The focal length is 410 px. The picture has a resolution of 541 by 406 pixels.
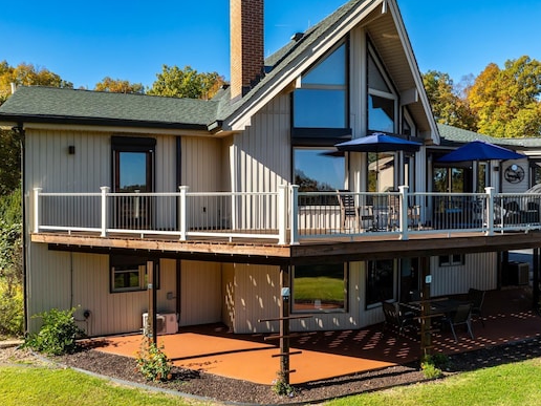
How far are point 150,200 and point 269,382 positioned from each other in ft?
18.3

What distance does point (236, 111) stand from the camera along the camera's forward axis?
978cm

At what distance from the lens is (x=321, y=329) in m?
10.8

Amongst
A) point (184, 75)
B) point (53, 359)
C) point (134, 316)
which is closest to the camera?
point (53, 359)

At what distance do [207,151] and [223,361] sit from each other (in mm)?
5608

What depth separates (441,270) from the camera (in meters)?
13.9

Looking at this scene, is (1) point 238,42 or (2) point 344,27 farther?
(1) point 238,42

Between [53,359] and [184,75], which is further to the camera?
[184,75]

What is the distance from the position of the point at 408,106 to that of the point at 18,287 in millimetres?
12353

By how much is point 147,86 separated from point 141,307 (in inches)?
1433

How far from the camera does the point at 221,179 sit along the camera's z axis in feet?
37.9

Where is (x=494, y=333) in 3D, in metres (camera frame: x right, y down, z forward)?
(5.89, 3.41, 10.54)

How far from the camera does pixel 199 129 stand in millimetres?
10938

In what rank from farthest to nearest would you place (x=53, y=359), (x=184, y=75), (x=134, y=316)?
(x=184, y=75)
(x=134, y=316)
(x=53, y=359)

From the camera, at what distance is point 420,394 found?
24.1 ft

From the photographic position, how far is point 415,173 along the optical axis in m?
12.2

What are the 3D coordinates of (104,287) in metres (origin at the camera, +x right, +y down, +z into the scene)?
(-4.30, 2.20, 10.70)

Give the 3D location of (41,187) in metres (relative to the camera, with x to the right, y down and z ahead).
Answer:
(-5.66, -0.39, 10.23)

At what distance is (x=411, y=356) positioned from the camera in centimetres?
910

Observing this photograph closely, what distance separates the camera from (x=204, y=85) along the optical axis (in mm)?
40135

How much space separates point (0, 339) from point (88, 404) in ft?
14.6

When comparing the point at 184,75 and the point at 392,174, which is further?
the point at 184,75

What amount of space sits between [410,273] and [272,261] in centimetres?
647
